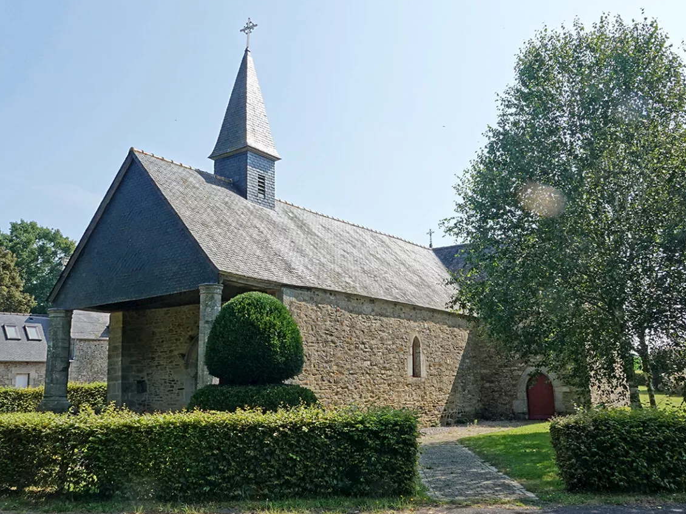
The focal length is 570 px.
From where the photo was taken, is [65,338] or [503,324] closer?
[503,324]

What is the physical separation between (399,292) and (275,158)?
6428 mm

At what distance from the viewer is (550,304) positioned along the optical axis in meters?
11.7

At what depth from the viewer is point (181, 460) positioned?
7.85m

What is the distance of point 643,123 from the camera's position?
12.3m

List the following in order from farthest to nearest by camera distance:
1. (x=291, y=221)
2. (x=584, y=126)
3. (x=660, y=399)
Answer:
(x=660, y=399) → (x=291, y=221) → (x=584, y=126)

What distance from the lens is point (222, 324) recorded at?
11.8 m

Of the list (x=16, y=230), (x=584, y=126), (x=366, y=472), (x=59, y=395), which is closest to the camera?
(x=366, y=472)

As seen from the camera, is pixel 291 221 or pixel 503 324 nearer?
pixel 503 324

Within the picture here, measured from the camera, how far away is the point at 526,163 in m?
13.2

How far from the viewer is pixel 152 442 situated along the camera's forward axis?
26.0 ft

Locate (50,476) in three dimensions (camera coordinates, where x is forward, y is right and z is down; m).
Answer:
(8.14, -4.13, 3.10)

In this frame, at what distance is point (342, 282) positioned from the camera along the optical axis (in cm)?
1716

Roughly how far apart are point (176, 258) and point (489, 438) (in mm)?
9318

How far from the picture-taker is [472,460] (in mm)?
11419

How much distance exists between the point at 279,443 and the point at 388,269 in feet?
45.3

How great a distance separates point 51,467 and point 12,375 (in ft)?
90.0

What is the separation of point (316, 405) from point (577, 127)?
8.65 metres

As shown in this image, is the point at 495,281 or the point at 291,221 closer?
the point at 495,281

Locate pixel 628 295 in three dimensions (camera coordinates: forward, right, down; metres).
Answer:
(11.83, 5.96, 0.81)

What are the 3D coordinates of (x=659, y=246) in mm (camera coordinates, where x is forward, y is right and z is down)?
(11605, 6500, -211)

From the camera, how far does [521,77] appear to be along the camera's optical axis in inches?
568

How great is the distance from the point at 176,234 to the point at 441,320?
1068 cm
